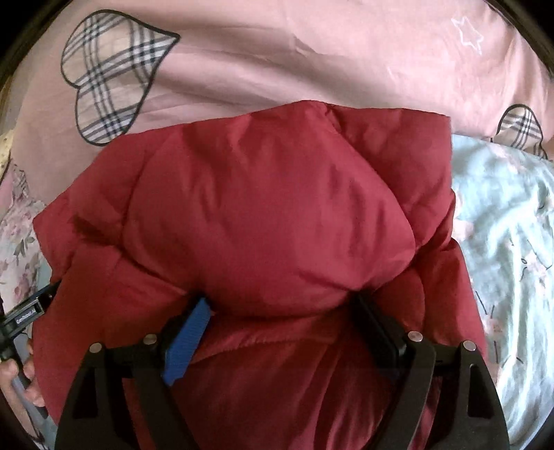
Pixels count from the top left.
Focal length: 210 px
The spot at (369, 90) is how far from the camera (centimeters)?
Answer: 16.3 centimeters.
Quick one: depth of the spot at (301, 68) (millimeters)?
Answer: 154 millimeters.
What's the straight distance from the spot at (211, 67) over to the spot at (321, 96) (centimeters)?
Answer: 11.6 centimeters.
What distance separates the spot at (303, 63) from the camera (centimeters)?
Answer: 14.8 centimeters.
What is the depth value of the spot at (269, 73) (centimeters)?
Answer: 16.1 centimeters.
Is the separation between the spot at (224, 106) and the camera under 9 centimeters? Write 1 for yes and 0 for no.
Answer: 0
